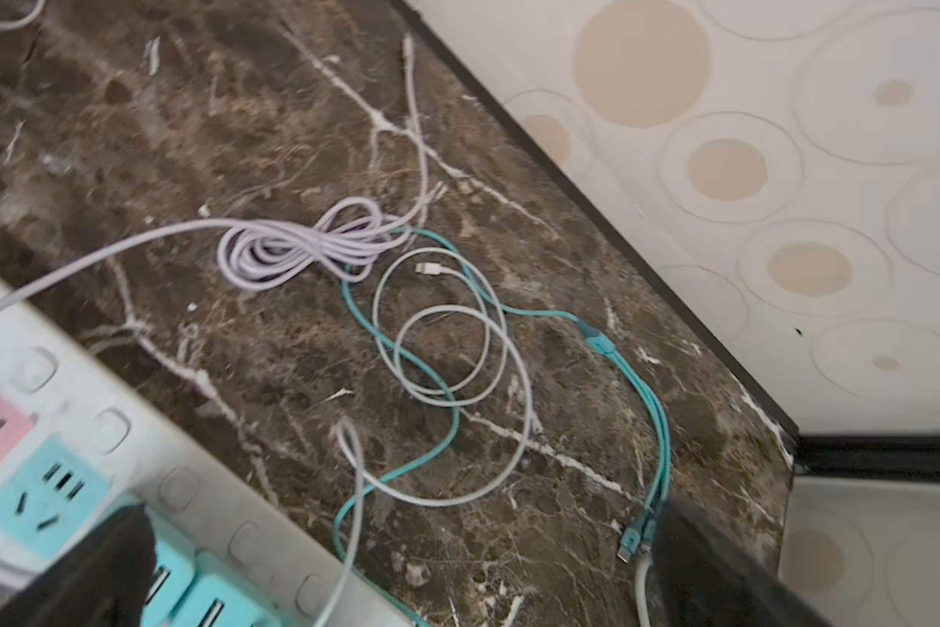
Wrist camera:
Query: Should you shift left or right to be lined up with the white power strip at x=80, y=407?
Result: left
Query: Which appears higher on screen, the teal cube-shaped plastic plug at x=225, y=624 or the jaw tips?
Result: the jaw tips
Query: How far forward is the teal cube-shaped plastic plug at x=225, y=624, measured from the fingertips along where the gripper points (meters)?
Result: approx. 0.051 m
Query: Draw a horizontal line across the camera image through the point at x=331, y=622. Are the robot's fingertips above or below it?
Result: above
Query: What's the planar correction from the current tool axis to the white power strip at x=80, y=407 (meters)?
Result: left 0.146 m; down 0.081 m
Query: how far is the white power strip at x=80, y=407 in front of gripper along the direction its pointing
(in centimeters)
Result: approx. 11.5 cm
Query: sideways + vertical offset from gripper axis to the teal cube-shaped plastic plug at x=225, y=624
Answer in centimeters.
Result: left 6.7 cm; down 12.4 cm
